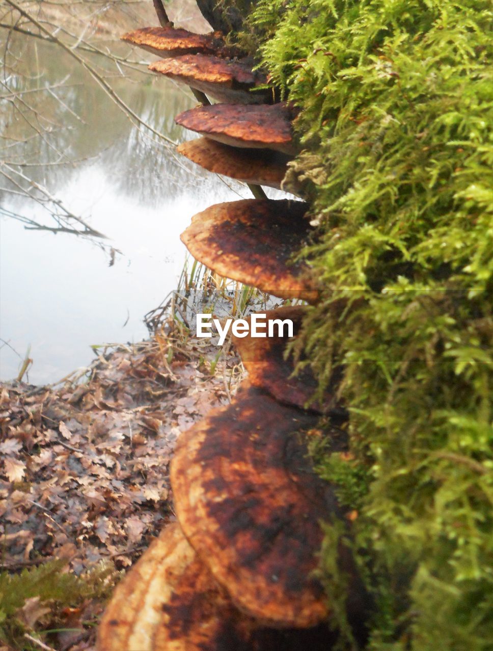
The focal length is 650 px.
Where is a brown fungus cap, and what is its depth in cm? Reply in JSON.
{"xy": [257, 506], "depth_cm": 31.1}
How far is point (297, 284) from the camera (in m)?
0.363
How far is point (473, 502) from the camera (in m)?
0.255
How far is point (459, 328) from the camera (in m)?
0.284
